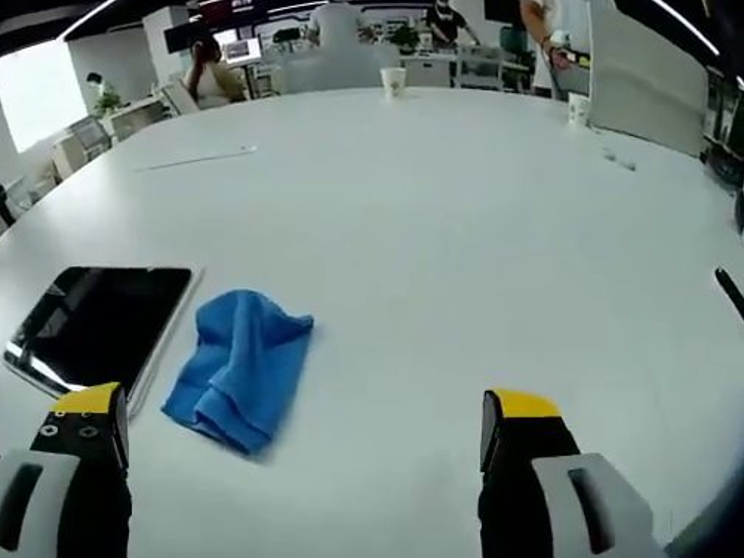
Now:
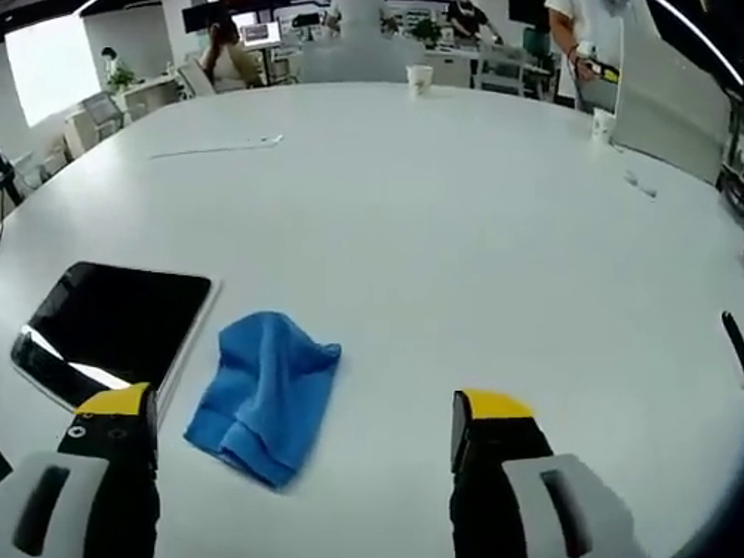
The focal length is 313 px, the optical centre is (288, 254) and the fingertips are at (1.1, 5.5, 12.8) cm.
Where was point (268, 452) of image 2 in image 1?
[240, 414]
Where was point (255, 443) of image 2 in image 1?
[227, 405]
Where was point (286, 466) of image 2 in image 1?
[259, 430]
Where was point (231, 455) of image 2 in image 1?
[205, 420]
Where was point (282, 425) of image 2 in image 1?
[253, 385]
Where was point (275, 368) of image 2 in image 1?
[248, 334]
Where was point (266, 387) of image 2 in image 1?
[238, 351]
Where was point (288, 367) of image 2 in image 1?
[261, 336]
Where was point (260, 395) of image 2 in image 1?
[232, 360]
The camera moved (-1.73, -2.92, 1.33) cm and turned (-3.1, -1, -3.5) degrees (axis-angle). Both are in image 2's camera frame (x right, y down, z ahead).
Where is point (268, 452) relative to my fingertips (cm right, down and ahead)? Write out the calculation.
In image 1: (240, 414)
Lens distortion: too large to triangulate
Estimated depth ≈ 14.4 cm
Right of the camera ≈ -1.0 cm
Down from the camera ≈ 10.7 cm
Offset = (right, down, depth) - fingertips = (-1.0, 10.7, 14.4) - (1.1, 5.5, 12.8) = (-2.1, 5.2, 1.6) cm
Between the fingers? no
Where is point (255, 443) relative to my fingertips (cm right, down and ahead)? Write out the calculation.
In image 1: (227, 405)
Lens distortion: too large to triangulate
Estimated depth ≈ 14.6 cm
Right of the camera ≈ -1.8 cm
Down from the camera ≈ 10.2 cm
Offset = (right, down, depth) - fingertips = (-1.8, 10.2, 14.6) - (1.1, 5.5, 12.8) = (-2.9, 4.7, 1.8) cm
Between the fingers? no
